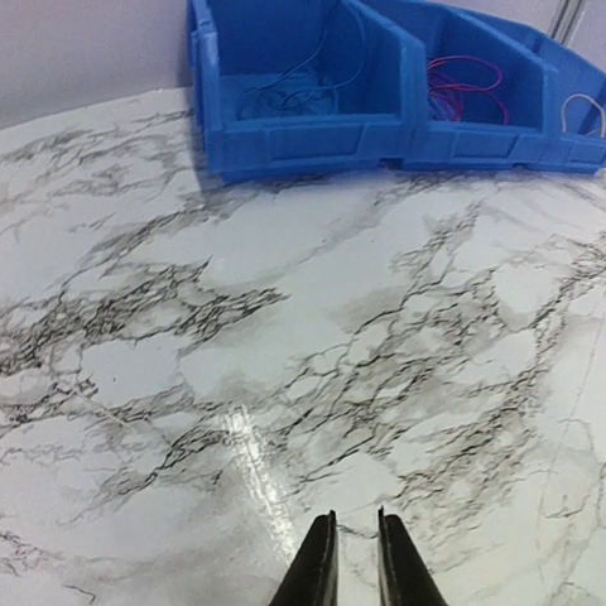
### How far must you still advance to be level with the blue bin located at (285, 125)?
approx. 9.1 in

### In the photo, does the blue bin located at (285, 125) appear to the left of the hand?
yes

